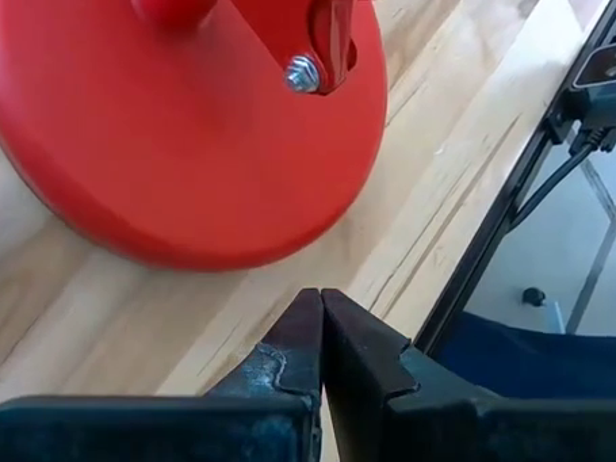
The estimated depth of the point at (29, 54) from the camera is 5.0 inches.
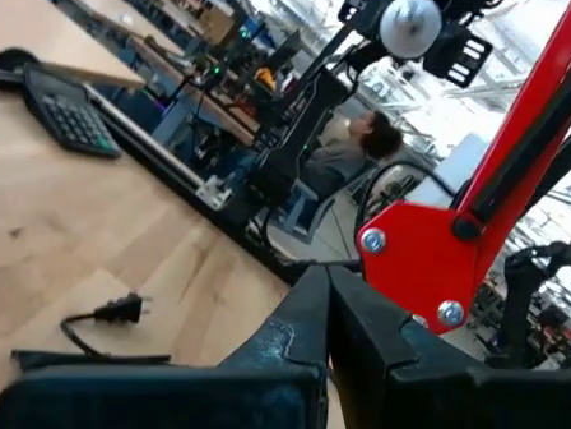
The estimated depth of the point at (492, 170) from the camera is 6.4 inches.
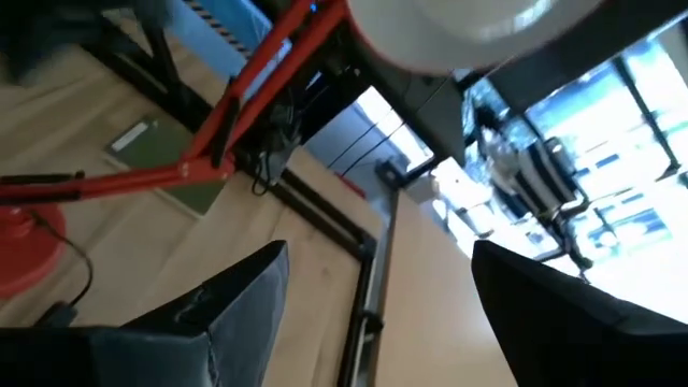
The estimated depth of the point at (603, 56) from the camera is 108.5 inches.
